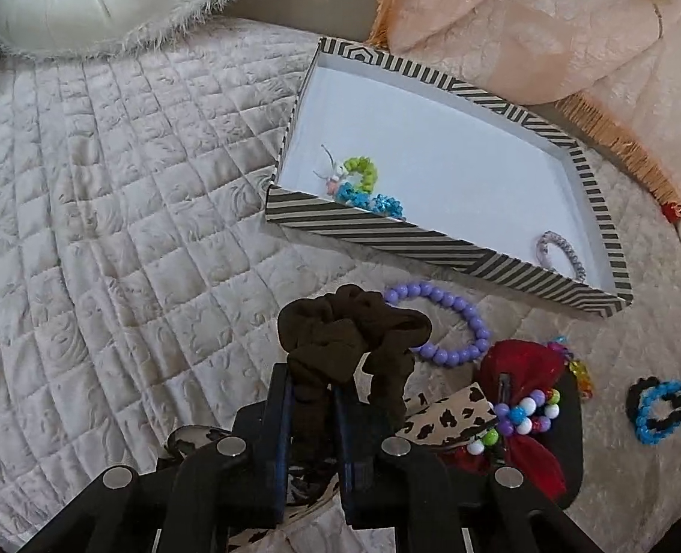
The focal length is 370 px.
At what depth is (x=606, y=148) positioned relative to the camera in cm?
46.5

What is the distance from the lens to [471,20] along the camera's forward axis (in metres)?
0.378

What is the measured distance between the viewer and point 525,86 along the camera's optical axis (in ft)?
1.357

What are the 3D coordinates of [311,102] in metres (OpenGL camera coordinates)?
(-0.024, 0.161, -0.315)

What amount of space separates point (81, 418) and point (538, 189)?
17.19 inches

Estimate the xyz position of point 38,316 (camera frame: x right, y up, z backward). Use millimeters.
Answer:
(-180, -23, -167)

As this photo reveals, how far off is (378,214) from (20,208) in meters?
0.259

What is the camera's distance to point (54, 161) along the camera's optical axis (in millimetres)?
221

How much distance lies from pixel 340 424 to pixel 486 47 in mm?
498

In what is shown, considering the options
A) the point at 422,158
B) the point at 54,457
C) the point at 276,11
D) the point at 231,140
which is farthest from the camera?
the point at 276,11

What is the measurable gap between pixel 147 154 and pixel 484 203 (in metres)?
0.284

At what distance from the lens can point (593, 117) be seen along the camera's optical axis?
0.418 meters

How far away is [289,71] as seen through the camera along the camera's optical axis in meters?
0.344

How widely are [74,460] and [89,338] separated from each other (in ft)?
0.233

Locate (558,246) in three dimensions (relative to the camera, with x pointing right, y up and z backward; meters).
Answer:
(0.212, 0.030, -0.315)

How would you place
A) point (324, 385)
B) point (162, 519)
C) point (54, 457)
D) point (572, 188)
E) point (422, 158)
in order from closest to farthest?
point (162, 519) < point (324, 385) < point (54, 457) < point (422, 158) < point (572, 188)

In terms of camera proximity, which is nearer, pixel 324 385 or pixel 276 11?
pixel 324 385

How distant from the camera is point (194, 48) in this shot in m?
0.332

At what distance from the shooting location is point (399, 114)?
1.113 feet

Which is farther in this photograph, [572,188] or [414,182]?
[572,188]

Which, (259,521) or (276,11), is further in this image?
(276,11)

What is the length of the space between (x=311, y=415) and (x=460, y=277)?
19.1cm

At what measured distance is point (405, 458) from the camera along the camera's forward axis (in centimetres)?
7.2
